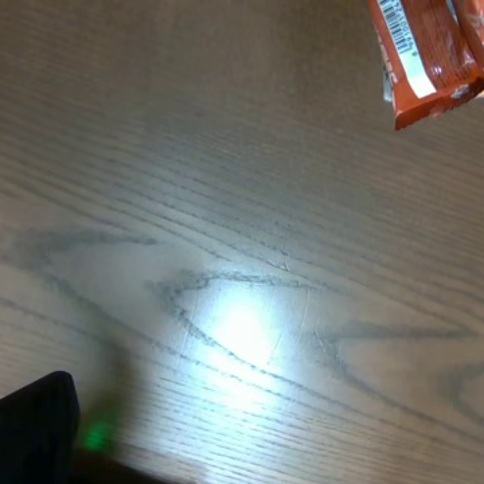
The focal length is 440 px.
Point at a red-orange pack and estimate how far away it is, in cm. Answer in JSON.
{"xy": [440, 73], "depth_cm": 20.1}
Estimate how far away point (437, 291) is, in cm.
28.9
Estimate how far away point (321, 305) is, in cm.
29.2
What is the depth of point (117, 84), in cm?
24.8
